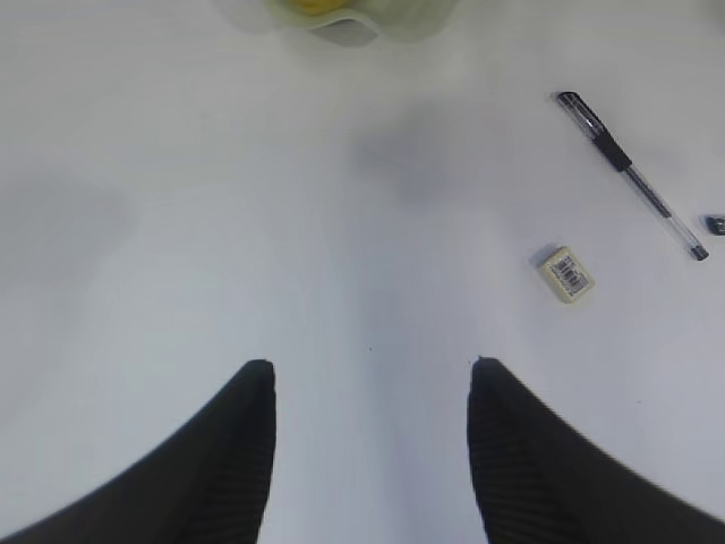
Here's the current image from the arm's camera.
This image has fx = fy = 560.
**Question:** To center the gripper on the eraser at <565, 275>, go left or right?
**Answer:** Right.

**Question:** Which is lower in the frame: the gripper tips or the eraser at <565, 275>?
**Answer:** The gripper tips.

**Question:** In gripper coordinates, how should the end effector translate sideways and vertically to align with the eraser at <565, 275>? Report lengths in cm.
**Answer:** 12.8 cm to the right; 7.1 cm down.

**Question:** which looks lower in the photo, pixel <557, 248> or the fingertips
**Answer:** The fingertips.

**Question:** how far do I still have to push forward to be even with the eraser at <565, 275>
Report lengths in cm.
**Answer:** Around 23.3 cm.

